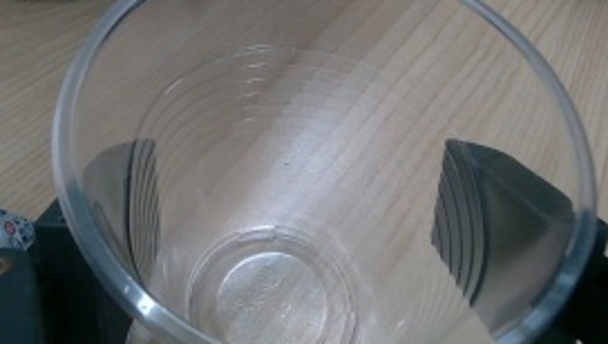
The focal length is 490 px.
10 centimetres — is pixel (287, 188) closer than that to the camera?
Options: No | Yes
No
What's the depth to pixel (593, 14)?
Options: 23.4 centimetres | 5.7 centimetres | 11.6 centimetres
23.4 centimetres
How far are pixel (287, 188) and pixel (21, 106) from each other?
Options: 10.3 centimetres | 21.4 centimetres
10.3 centimetres
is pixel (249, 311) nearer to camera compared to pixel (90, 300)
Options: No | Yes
No
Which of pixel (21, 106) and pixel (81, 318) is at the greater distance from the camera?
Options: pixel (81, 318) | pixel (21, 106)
pixel (21, 106)
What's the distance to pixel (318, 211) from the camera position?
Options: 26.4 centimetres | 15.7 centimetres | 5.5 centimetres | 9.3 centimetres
15.7 centimetres
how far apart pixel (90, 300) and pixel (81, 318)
0.4 centimetres
